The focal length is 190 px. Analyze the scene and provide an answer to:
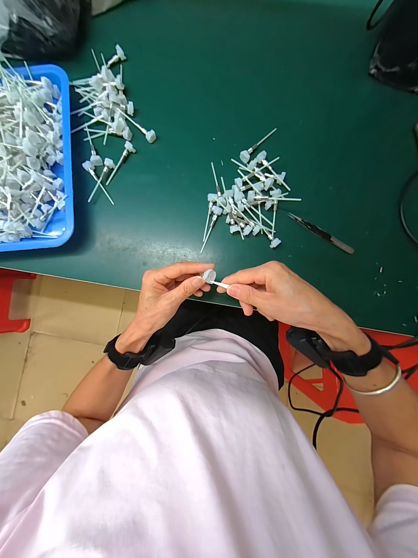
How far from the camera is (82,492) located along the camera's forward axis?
0.501 ft

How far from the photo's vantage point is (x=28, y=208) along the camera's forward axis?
0.335 metres

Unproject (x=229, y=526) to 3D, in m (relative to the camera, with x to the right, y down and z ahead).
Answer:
(0.015, 0.182, 0.138)

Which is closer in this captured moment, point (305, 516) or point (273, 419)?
point (305, 516)

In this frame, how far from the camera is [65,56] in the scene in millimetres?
375

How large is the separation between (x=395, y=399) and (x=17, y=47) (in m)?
0.839

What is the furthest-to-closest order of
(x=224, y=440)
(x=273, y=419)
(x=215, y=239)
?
(x=215, y=239)
(x=273, y=419)
(x=224, y=440)

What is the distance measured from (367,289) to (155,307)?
1.195ft

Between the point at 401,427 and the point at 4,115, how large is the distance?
2.376ft

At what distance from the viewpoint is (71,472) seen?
0.171 metres

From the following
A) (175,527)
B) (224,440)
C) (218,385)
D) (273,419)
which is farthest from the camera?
(218,385)

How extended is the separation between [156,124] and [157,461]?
0.507 meters

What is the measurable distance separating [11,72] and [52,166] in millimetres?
173

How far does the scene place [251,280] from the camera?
0.739ft

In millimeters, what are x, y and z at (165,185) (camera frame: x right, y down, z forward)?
(-83, -177, 356)

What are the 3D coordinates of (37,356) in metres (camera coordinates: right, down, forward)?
(-1.042, 0.471, 1.137)

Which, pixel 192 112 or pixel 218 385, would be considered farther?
pixel 192 112

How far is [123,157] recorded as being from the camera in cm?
35.3

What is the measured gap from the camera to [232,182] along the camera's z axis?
34.0cm

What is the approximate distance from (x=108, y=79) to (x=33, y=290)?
1273 millimetres

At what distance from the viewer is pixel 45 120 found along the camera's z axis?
1.120ft

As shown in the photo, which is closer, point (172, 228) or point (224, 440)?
point (224, 440)

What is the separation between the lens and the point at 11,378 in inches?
44.69
